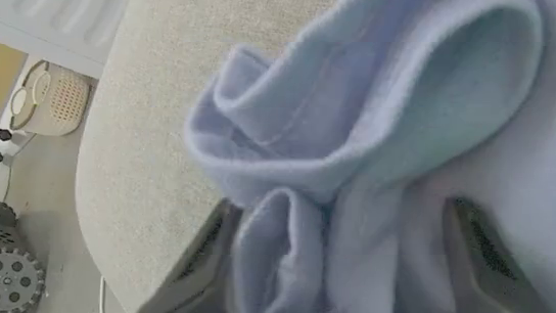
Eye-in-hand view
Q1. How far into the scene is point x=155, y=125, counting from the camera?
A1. 296 millimetres

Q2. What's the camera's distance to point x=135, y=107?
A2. 329 millimetres

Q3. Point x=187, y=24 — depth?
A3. 301 millimetres

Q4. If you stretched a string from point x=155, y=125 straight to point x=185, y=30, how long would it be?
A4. 58 millimetres

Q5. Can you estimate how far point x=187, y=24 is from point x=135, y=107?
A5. 65 millimetres

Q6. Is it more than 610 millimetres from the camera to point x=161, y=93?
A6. No

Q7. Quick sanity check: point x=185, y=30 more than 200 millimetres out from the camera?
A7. Yes

